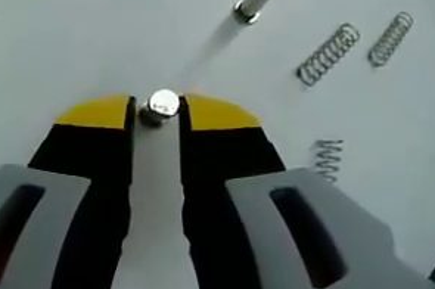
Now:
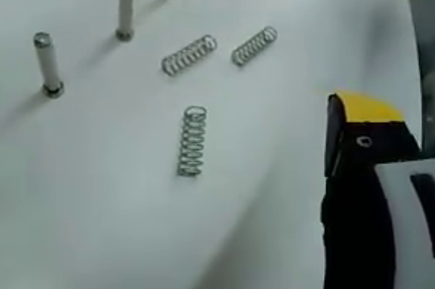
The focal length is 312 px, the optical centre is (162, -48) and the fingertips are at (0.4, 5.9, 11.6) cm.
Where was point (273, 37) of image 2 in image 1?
[408, 25]
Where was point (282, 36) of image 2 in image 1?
[416, 20]
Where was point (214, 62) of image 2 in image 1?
[351, 62]
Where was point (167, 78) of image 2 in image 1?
[301, 85]
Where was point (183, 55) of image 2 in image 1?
[323, 56]
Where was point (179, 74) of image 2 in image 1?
[317, 82]
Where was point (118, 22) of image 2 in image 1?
[242, 0]
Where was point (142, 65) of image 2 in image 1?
[271, 65]
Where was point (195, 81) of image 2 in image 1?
[331, 89]
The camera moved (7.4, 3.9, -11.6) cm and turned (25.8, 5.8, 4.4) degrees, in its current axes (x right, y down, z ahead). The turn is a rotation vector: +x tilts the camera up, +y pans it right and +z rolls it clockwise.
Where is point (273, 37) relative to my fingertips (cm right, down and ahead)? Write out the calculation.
In image 1: (408, 25)
Lens distortion: too large to triangulate
Depth by eye ~ 27.4 cm
Right of the camera ~ 10.6 cm
Down from the camera ~ 8.1 cm
From the fingertips = (right, down, depth) - fingertips = (10.6, 8.1, 27.4) - (0.4, 5.9, 11.6) = (10.2, 2.2, 15.8) cm
If I closed now, would that point be between the fingertips? no
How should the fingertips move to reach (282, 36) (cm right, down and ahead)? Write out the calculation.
In image 1: (416, 20)
Lens distortion: too large to triangulate
Depth by eye ~ 28.6 cm
Right of the camera ~ 12.0 cm
Down from the camera ~ 8.3 cm
From the fingertips = (right, down, depth) - fingertips = (12.0, 8.3, 28.6) - (0.4, 5.9, 11.6) = (11.6, 2.4, 17.0) cm
If I closed now, would that point be between the fingertips? no
